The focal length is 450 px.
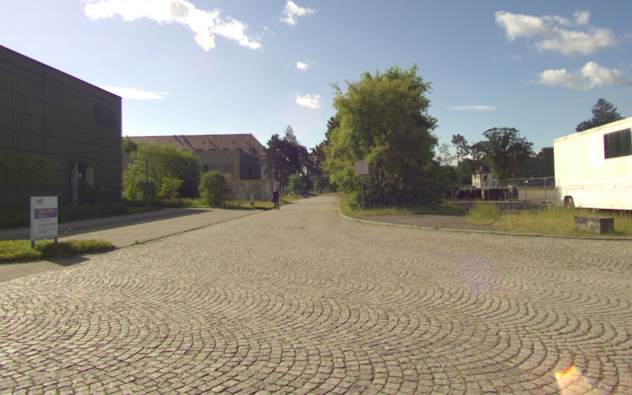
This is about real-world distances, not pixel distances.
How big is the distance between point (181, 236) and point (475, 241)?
30.9 feet

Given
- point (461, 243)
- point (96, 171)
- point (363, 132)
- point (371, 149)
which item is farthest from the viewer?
point (96, 171)

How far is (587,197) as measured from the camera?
1892 centimetres

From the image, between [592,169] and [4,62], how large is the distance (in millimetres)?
33433

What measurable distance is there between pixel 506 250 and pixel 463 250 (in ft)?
3.34

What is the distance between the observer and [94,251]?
11.4 metres

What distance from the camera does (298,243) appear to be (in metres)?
12.5

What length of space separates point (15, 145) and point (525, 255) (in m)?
31.3

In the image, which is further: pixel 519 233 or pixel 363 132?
pixel 363 132

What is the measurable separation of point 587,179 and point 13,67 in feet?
110

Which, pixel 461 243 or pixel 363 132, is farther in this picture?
pixel 363 132

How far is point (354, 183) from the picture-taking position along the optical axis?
2897cm

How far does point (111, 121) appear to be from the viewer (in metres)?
42.0

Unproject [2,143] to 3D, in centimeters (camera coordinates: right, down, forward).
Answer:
(-1932, -325, 2841)

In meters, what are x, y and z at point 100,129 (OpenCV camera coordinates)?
(-18.84, -5.86, 39.98)

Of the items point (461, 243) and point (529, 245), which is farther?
point (461, 243)

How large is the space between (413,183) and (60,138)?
26386 mm

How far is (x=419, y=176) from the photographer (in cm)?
2681

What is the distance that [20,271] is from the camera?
8635 mm

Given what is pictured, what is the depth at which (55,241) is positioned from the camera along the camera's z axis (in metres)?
11.5

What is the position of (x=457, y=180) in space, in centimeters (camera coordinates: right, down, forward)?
(850, -98, 2675)

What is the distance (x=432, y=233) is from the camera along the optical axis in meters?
14.9

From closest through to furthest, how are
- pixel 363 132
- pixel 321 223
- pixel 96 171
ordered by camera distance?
1. pixel 321 223
2. pixel 363 132
3. pixel 96 171
